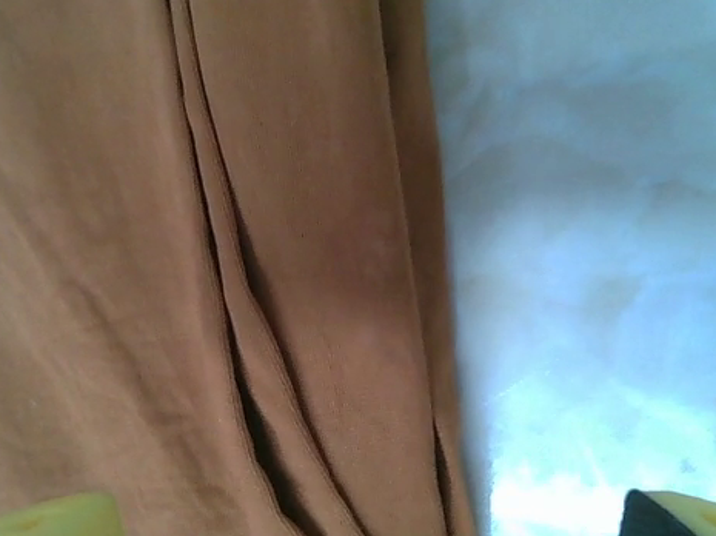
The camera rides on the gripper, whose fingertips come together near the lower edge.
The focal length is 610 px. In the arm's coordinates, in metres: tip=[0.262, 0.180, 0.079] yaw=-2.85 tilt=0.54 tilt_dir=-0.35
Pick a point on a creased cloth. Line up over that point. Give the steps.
Creased cloth: pixel (110, 225)
Spot straight below the gripper: (491, 394)
Offset right in the image ≈ -0.118 m
Offset up in the image ≈ 0.044 m
Image right, in the arm's axes = (cos(yaw), sin(yaw)) = (cos(-2.85), sin(-2.85)) = (-0.958, -0.287)
Image up, in the arm's axes = (-sin(yaw), cos(yaw)) = (0.287, -0.958)
Move = offset right · image right + offset up · image up = -0.118 · (-0.958, -0.287) + 0.044 · (0.287, -0.958) = (0.126, -0.008) m
Target = tip + move = (0.262, 0.180) + (0.126, -0.008) = (0.388, 0.172) m
Length of the move = √(0.126² + (-0.008)²) = 0.126 m
Lined up to begin with (within 0.02 m)? 0.126 ≥ 0.02, so no
